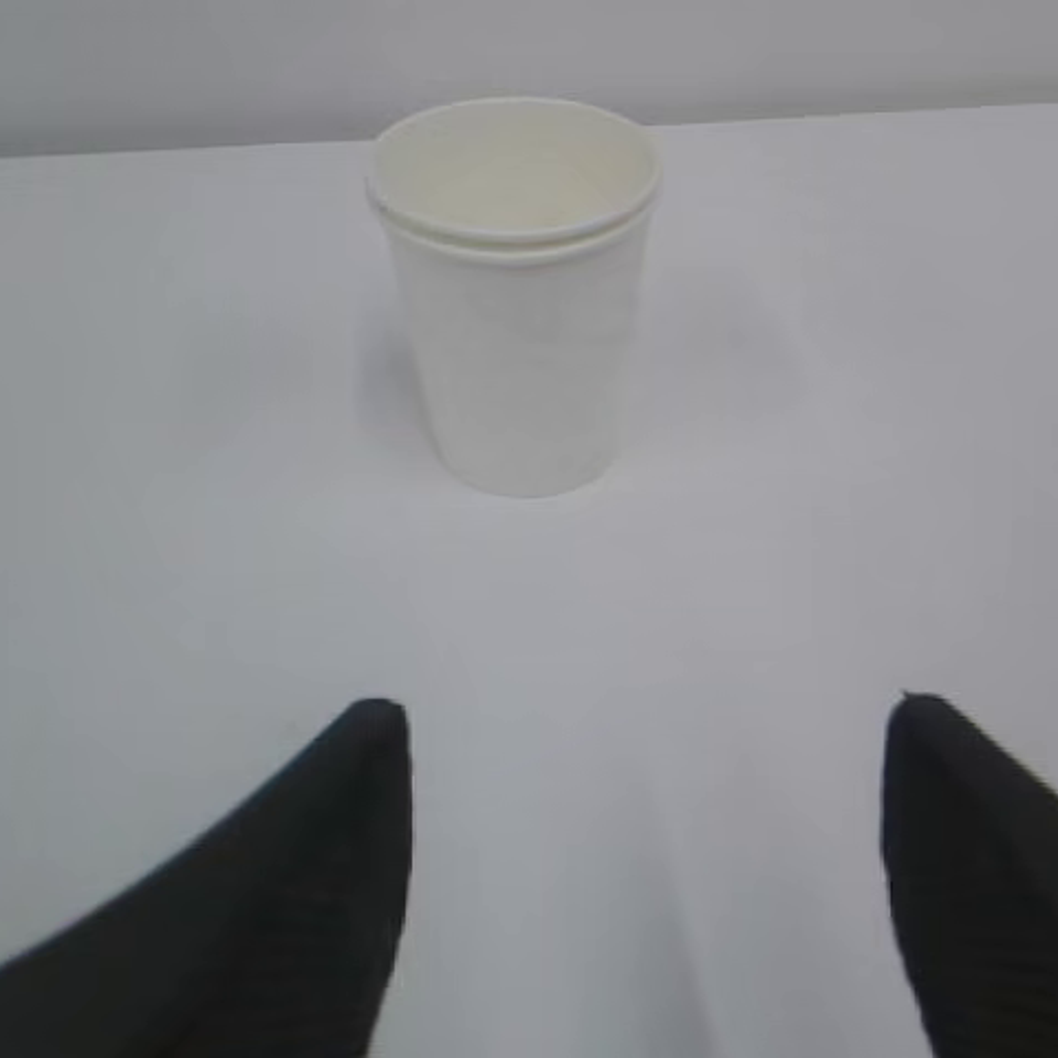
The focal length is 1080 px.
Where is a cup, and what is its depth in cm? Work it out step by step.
Pixel: (512, 203)
Edge pixels: (466, 481), (527, 100)
Span in pixels = sqrt((527 - 466)^2 + (481 - 100)^2) = 386 px
Real span ≈ 10.3 cm
Depth = focal length * real span / span in pixels = 1080 * 10.3 / 386 = 28.8 cm
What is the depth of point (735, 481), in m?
0.311
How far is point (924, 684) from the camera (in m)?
0.257
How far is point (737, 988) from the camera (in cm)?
20.3
